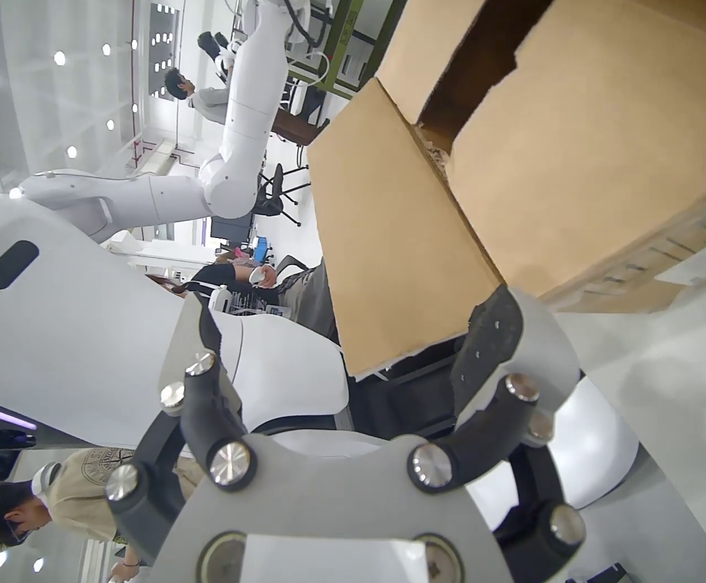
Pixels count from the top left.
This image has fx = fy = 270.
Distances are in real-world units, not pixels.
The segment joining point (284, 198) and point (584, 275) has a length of 13.2 ft.
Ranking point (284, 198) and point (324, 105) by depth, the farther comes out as point (284, 198).
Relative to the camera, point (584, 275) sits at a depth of 0.4 ft.
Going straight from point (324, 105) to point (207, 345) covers 12.1 ft.
